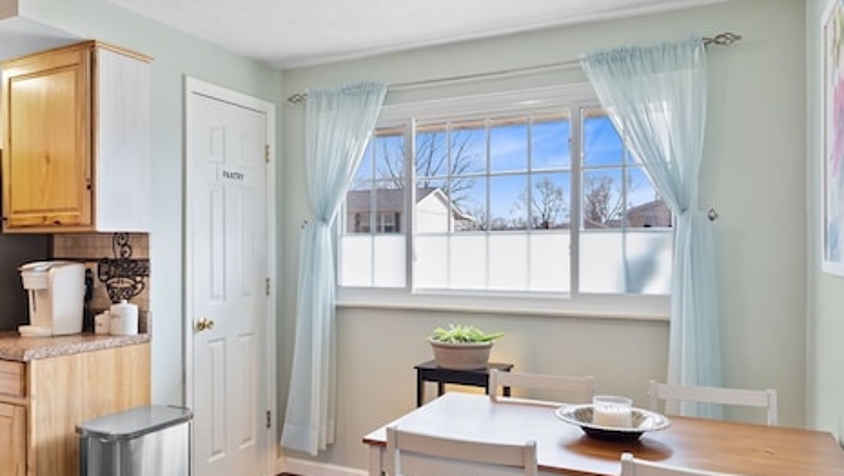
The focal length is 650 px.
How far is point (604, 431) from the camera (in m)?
2.09
